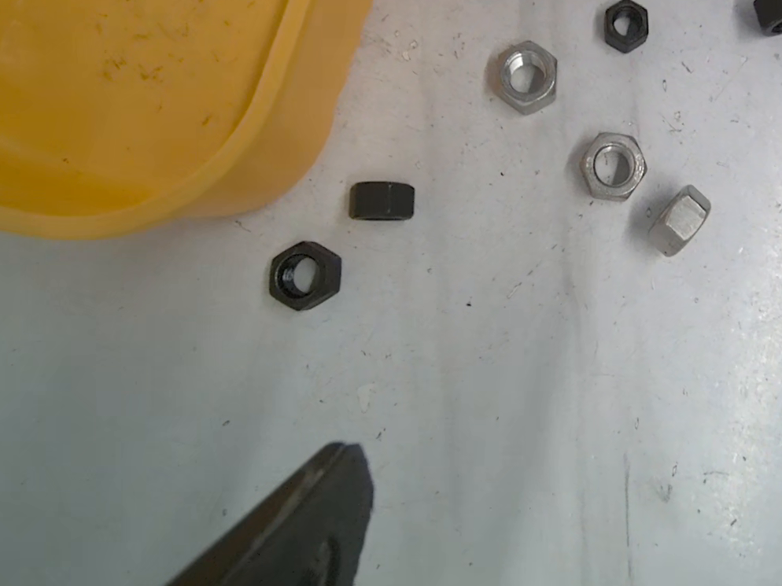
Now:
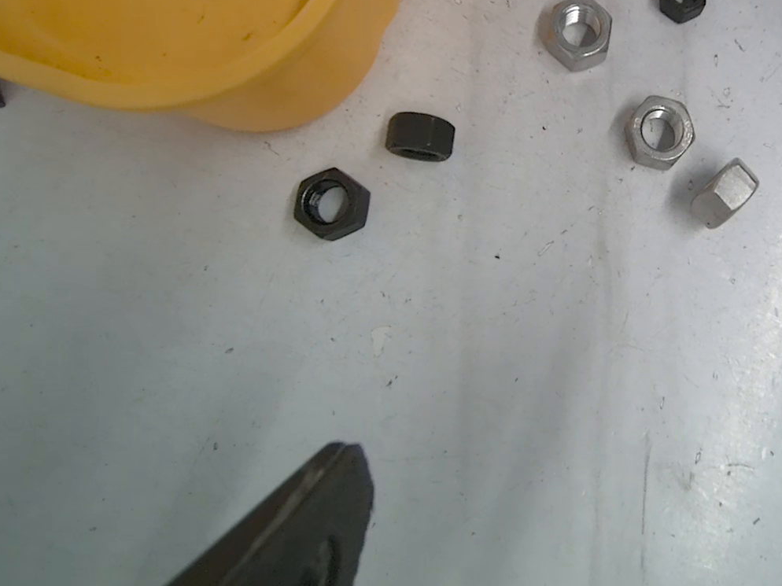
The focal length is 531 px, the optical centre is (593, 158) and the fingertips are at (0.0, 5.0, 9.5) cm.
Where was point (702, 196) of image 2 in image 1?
[657, 226]
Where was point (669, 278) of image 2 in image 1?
[634, 304]
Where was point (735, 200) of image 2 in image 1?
[687, 230]
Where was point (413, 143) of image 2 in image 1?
[373, 212]
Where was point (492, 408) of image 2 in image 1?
[477, 447]
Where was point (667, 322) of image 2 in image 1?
[636, 347]
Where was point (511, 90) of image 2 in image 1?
[467, 141]
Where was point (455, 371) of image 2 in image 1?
[439, 417]
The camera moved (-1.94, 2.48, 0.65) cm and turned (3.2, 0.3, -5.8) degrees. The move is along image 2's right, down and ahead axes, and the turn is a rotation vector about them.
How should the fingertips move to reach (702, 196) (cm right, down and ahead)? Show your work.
Match in image 1: (657, 226)
Lens distortion: small
With the camera's turn undone = (657, 226) rotated by (-3.2, -0.3, 5.8) degrees = (646, 262)
Disparity in y = 262 − 196 = 66 px
Pixels from centre = 262 − 158 = 104 px
Depth = (focal length × move down − pixels from centre × move ahead) / disparity = (531 × 2.48 − 104 × 0.65) / 66 = (1316.88 − 67.6) / 66 = 1249.28 / 66 = 18.9 cm
Right of the camera = (x − centre x) × depth / focal length = (702 − 593) × 18.9 / 531 = 3.9 cm
Down from the camera = (y − centre y) × depth / focal length = (196 − 158) × 18.9 / 531 = 1.4 cm
Offset = (right, down, depth) − fingertips = (3.9, 1.4, 18.9) − (0.0, 5.0, 9.5) = (3.9, -3.6, 9.4) cm
Is that point where the fingertips would close? no
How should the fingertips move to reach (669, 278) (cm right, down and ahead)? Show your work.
Match in image 1: (634, 304)
Lens distortion: small
With the camera's turn undone = (634, 304) rotated by (-3.2, -0.3, 5.8) degrees = (615, 340)
Disparity in y = 340 − 278 = 62 px
Pixels from centre = 340 − 158 = 182 px
Depth = (focal length × move down − pixels from centre × move ahead) / disparity = (531 × 2.48 − 182 × 0.65) / 62 = (1316.88 − 118.3) / 62 = 1198.58 / 62 = 19.3 cm
Right of the camera ≈ 2.8 cm
Down from the camera ≈ 4.1 cm
Offset = (right, down, depth) − fingertips = (2.8, 4.1, 19.3) − (0.0, 5.0, 9.5) = (2.8, -0.9, 9.8) cm
Is that point where the fingertips would close? no
